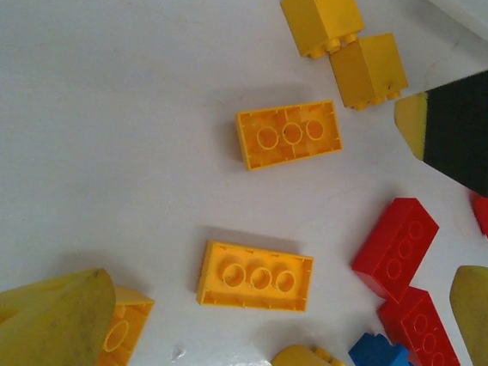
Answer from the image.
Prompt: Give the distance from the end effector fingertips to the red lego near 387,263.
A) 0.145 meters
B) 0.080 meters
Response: A

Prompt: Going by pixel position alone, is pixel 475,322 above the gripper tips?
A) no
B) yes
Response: A

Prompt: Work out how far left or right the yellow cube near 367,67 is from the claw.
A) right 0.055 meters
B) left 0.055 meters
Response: A

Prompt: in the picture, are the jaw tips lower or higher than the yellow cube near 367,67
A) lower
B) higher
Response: A

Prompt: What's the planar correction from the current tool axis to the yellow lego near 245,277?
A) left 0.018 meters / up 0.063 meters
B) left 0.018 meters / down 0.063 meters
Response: B

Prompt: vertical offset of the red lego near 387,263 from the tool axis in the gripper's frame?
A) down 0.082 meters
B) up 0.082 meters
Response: A

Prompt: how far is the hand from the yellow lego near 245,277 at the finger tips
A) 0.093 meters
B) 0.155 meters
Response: A

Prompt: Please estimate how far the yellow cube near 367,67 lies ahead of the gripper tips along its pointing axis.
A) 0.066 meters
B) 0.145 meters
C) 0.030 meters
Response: B

